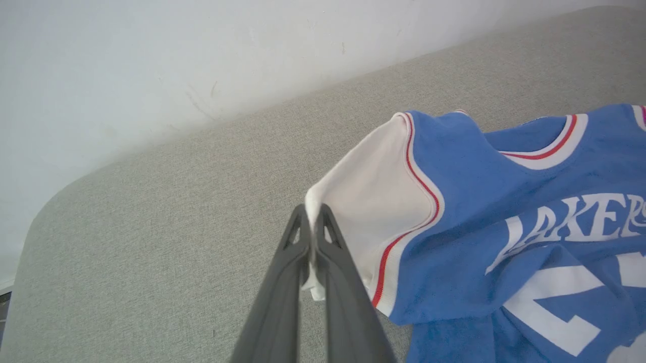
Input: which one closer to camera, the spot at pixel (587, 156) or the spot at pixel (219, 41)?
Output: The spot at pixel (587, 156)
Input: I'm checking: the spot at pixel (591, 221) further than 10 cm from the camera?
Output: Yes
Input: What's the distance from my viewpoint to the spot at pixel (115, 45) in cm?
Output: 30.5 cm
